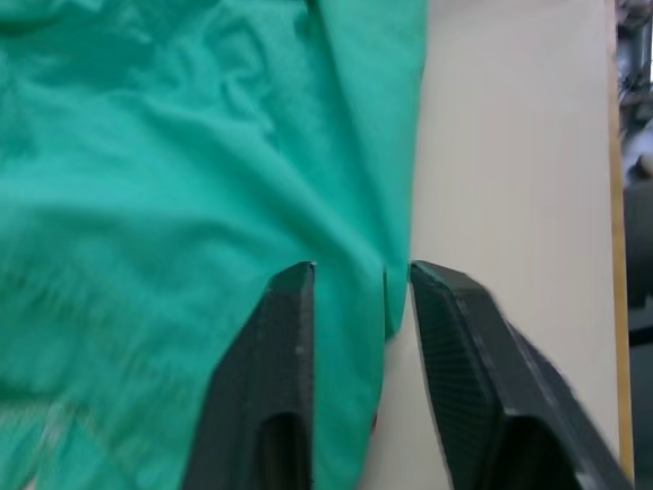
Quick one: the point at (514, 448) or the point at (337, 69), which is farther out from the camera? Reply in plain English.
The point at (337, 69) is further away.
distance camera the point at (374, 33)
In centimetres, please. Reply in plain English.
I'd estimate 18 centimetres.
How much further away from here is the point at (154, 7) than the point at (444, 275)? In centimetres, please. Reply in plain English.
Estimated 9 centimetres.
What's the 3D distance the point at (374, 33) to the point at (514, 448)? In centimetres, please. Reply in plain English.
The distance is about 16 centimetres.
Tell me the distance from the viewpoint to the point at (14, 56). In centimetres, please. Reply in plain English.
16 centimetres or so.
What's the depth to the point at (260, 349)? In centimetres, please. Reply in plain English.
Depth: 7 centimetres.
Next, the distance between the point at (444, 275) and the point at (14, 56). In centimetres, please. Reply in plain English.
That's roughly 18 centimetres.
